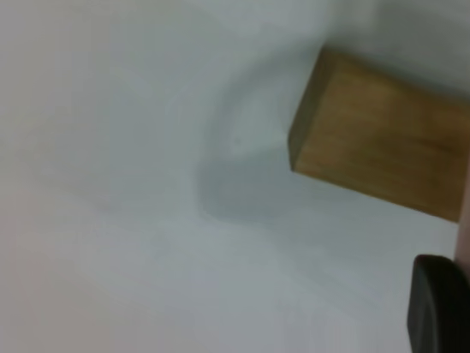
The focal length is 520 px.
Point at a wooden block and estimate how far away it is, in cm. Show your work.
Location: (375, 134)
Edges: (368, 193), (404, 81)
Span in the image = √((404 − 368)² + (193 − 81)²) = 118 px
Real span ≈ 3.5 cm
Distance from the camera = focal length × real span / span in the image = 520 × 3.5 / 118 = 15.4 cm
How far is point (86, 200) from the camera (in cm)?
18.1
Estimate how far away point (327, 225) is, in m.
0.186
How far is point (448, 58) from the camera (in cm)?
16.5
